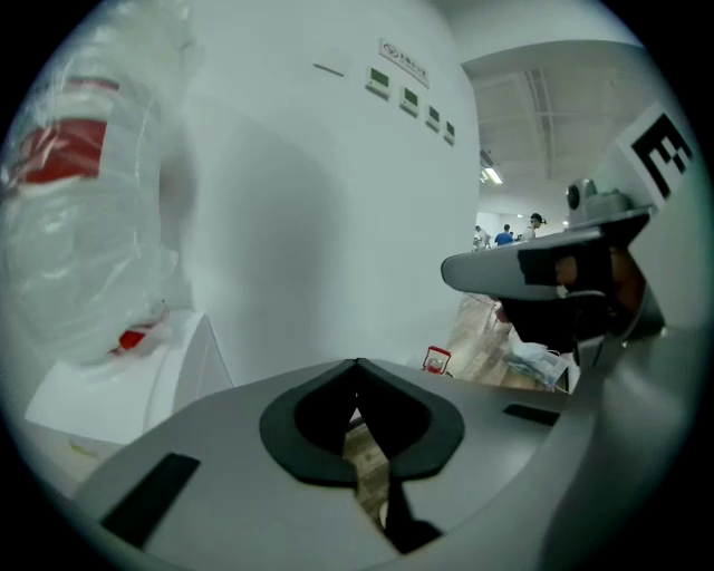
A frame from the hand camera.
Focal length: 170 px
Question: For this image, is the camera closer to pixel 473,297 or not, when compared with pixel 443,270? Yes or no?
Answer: No

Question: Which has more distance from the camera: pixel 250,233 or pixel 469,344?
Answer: Pixel 469,344

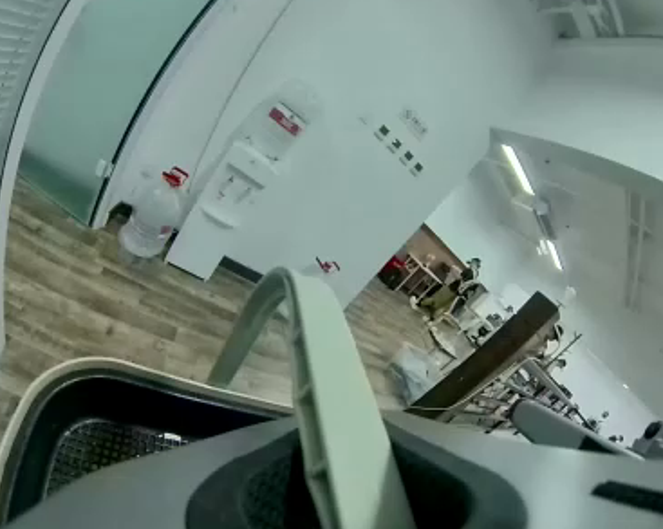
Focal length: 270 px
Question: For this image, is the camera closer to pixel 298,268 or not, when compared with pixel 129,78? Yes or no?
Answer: No

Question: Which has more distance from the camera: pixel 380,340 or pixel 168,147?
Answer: Pixel 380,340

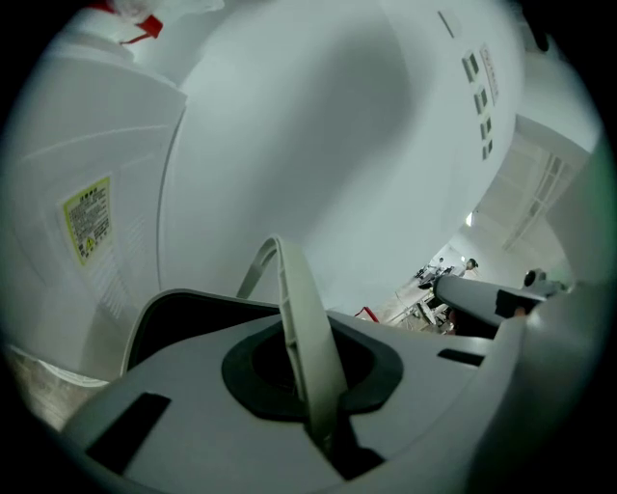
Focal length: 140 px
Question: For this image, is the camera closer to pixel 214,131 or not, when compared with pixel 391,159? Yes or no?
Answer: Yes

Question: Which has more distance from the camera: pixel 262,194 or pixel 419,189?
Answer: Pixel 419,189

